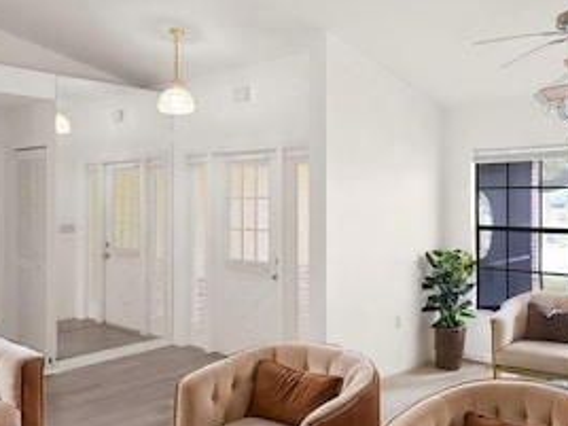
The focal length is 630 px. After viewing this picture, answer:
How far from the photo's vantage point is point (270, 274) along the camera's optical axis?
237 inches

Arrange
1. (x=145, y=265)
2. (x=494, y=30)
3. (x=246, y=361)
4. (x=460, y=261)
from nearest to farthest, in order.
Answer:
(x=246, y=361)
(x=494, y=30)
(x=460, y=261)
(x=145, y=265)

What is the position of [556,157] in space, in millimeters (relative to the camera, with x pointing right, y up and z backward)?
(2472, 503, -5873)

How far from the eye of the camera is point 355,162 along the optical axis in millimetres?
5220

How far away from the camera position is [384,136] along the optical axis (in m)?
5.57

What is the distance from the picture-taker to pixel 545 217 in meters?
6.06

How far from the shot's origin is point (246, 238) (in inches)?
247

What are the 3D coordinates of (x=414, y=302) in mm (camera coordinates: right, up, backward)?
(1221, -839, -6036)

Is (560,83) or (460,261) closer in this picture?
(560,83)

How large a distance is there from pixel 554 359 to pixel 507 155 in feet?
6.53

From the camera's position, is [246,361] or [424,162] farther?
[424,162]

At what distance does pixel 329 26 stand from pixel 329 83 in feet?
1.40

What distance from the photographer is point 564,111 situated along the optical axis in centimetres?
353

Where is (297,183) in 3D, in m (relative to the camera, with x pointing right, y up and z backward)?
(0.12, 0.28, -5.86)

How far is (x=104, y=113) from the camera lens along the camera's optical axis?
7.46m

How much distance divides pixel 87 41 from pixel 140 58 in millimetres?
523

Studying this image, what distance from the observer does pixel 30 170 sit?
6.10 meters

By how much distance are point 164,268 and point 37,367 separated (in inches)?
129

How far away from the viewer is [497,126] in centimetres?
608

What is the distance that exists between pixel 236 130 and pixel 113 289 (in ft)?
8.82

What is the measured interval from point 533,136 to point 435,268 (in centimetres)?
149

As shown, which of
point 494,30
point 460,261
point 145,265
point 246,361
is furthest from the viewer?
point 145,265

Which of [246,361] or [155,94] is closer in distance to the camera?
[246,361]
